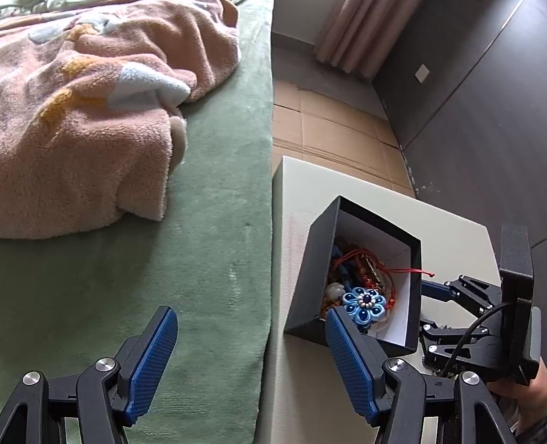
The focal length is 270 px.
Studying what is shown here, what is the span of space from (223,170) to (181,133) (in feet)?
0.223

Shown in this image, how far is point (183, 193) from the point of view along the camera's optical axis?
0.253m

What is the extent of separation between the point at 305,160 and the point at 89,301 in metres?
0.906

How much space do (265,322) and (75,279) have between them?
0.168m

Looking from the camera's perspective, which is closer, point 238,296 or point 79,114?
point 79,114

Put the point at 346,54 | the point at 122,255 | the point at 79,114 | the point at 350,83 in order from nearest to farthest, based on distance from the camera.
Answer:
1. the point at 79,114
2. the point at 122,255
3. the point at 346,54
4. the point at 350,83

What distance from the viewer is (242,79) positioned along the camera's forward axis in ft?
1.275

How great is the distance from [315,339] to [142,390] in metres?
0.172

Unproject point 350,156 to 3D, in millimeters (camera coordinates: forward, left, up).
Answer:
(1096, -325, 277)

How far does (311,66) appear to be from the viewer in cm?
144.7

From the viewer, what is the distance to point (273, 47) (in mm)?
1452

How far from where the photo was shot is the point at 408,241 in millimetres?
251

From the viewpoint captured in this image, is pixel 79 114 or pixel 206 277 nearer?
pixel 79 114

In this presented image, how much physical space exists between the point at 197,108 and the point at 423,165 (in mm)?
1098

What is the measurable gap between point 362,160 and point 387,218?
852mm

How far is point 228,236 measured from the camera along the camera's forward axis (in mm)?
248

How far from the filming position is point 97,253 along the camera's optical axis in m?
0.197

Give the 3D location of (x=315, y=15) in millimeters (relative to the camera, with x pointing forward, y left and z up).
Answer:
(1271, -278, 1225)

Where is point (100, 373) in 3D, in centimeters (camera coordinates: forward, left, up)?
(6.1, 5.2, -4.6)

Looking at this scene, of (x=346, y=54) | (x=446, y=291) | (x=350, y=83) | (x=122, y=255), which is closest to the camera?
(x=122, y=255)

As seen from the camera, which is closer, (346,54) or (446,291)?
(446,291)

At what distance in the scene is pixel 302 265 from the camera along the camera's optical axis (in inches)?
9.81

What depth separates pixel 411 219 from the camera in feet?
1.150
